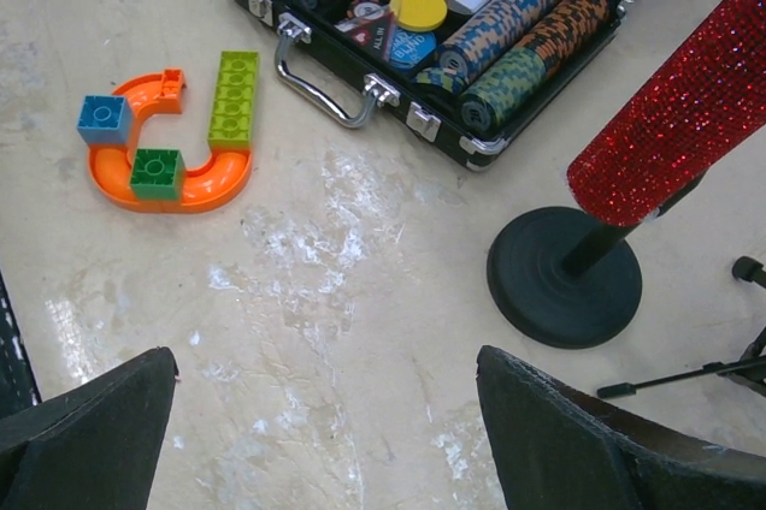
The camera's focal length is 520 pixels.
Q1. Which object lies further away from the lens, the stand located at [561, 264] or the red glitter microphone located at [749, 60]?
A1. stand

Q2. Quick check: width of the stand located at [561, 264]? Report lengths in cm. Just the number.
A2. 11.0

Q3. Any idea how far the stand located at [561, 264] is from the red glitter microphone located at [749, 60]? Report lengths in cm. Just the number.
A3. 22.5

